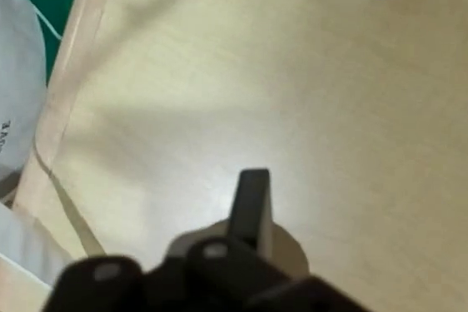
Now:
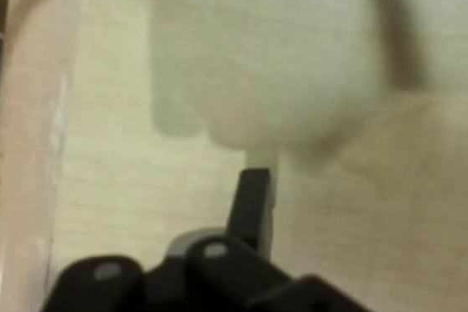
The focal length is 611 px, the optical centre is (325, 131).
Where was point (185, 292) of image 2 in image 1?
on the gripper
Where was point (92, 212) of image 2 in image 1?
out of view
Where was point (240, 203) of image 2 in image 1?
on the gripper
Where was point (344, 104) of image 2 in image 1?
out of view
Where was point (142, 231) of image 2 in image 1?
out of view
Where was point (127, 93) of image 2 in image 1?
out of view
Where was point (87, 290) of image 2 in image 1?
on the gripper
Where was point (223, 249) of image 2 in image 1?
on the gripper
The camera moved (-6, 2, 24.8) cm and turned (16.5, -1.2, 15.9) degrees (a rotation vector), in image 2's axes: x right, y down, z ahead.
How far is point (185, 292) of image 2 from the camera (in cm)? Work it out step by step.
In image 1: it moves with the camera, so can't triangulate
Depth: about 11.2 cm
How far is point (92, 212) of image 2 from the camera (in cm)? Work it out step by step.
In image 1: out of view, so can't triangulate
Depth: about 17.0 cm
